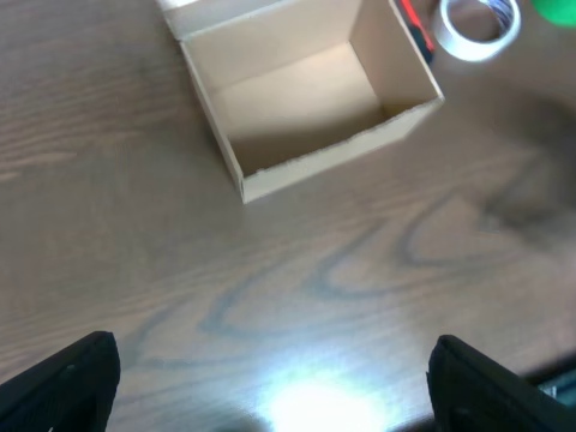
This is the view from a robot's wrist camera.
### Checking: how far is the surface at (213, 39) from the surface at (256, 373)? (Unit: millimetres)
Roughly 320 millimetres.

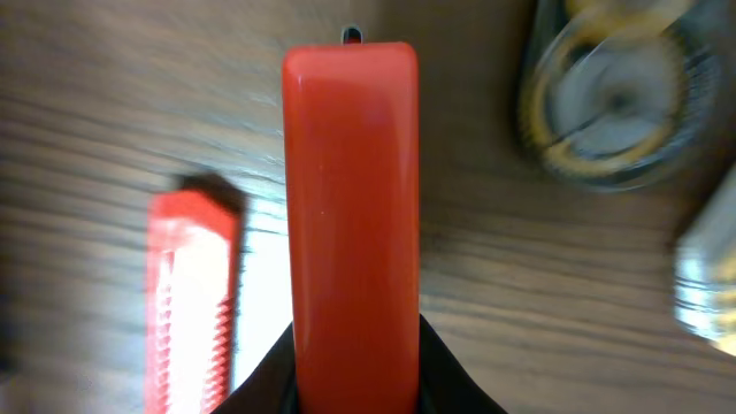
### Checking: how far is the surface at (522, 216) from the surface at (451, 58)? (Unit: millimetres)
Roughly 52 millimetres.

